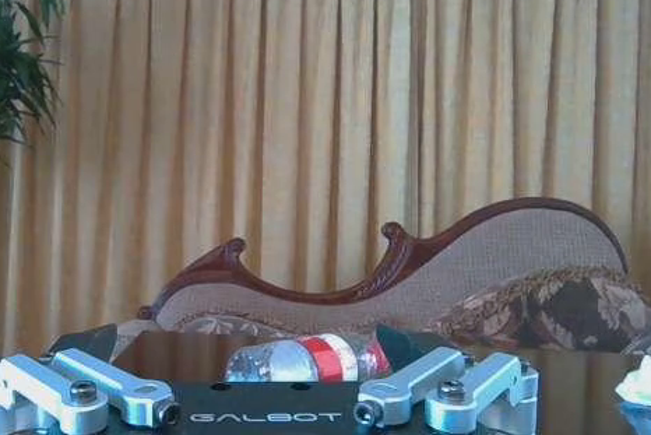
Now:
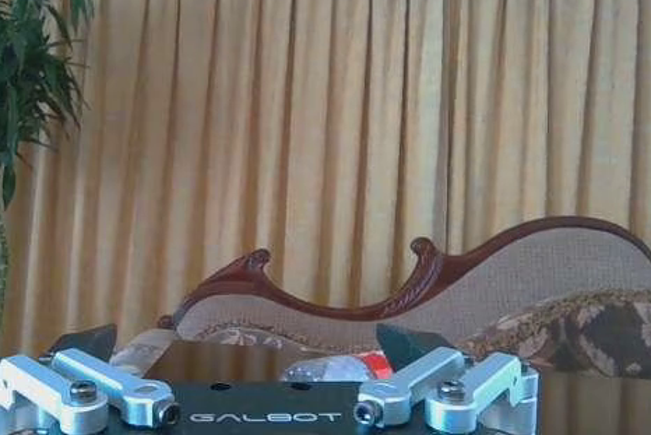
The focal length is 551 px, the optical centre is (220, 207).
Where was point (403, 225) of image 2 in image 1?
[376, 211]
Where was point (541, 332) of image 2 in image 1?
[504, 309]
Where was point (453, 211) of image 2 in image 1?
[424, 195]
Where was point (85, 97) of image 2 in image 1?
[60, 93]
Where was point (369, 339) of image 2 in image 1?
[345, 323]
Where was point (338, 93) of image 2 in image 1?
[310, 82]
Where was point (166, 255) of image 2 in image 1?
[146, 246]
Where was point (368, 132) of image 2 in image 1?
[340, 120]
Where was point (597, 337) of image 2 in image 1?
[556, 313]
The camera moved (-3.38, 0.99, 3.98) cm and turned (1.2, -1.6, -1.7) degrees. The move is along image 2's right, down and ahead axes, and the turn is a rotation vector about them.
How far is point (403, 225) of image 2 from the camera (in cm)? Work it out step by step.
Same point in image 1: (376, 211)
Lens distortion: small
Corrected for the turn = (376, 211) rotated by (-1.2, 1.6, 1.7) degrees = (392, 228)
Parallax in x = 392 − 403 = -11 px
Pixels from centre = 392 − 220 = 172 px
Depth = (focal length × move right − pixels from centre × move ahead) ÷ parallax = (551 × (-3.38) − 172 × 3.98) ÷ (-11) = (-1862.38 − 684.56) ÷ (-11) = -2546.94 ÷ (-11) = 231.5 cm
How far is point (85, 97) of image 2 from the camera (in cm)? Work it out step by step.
Same point in image 1: (60, 93)
Lens distortion: small
Corrected for the turn = (60, 93) rotated by (-1.2, 1.6, 1.7) degrees = (80, 101)
Parallax in x = 80 − 85 = -5 px, too small to triangulate
Depth ≈ 248.0 cm
